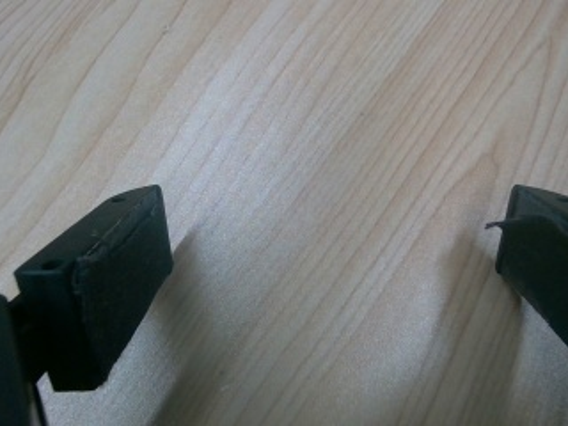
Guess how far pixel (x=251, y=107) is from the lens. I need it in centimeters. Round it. ~12 cm
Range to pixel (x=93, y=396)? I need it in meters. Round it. ~0.09 m
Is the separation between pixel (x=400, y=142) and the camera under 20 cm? yes
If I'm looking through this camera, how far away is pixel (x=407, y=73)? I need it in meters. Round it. ~0.12 m
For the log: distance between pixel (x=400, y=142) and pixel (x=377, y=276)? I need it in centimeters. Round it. ~4 cm
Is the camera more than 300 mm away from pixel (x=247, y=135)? no
